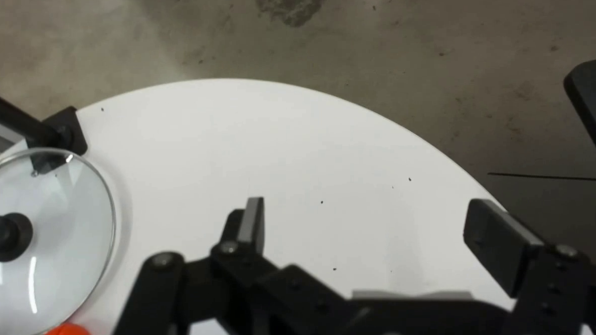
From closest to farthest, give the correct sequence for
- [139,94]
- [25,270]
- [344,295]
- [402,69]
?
[344,295], [25,270], [139,94], [402,69]

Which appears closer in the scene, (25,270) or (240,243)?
(240,243)

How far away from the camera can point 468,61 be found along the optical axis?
1386mm

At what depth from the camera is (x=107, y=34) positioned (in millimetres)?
1740

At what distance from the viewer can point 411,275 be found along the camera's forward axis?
16.66 inches

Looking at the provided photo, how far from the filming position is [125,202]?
1.643ft

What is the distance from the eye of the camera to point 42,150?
0.524 m

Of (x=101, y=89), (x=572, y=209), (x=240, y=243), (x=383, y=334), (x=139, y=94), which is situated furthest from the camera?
(x=101, y=89)

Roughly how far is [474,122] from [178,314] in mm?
1375

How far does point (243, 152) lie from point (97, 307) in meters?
0.264

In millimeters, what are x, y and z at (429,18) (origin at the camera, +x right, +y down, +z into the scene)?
(525, -594, 1482)

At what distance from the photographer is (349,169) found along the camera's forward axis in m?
0.477

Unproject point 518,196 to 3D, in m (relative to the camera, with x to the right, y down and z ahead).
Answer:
(0.697, 0.093, 1.175)

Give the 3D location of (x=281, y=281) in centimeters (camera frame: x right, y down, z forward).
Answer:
(-0.4, 2.9, 9.4)

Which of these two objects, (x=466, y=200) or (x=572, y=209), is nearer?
(x=466, y=200)

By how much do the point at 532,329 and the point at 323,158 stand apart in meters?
0.411

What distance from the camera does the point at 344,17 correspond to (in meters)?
1.550

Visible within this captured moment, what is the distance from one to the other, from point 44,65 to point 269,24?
3.535ft

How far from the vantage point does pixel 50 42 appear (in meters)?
1.770

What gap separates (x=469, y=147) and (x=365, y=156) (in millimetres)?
924

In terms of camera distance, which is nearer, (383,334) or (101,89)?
(383,334)

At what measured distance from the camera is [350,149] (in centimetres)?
48.6

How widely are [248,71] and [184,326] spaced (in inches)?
58.89
